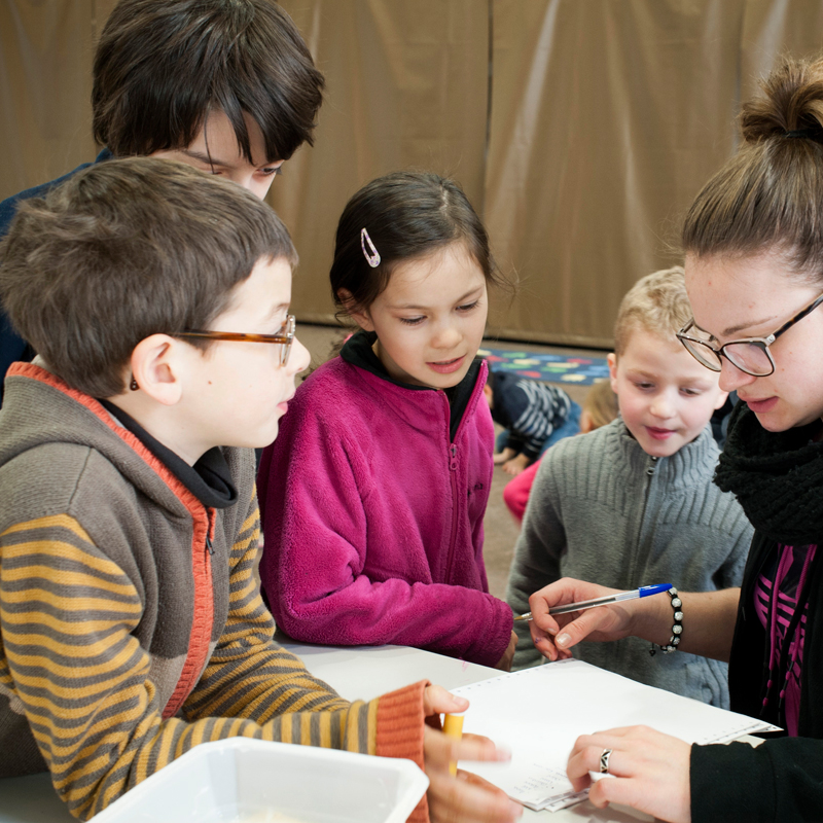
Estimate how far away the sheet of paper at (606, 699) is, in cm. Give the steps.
Opposite edges: (508, 796), (772, 725)
Actual size: about 30.7 cm
Size in pixels = sqrt((772 - 508)^2 + (796 - 725)^2) = 273 px
Focal length: about 950 px
Depth = focal length * actual size / size in pixels = 950 * 30.7 / 273 = 106.8 cm
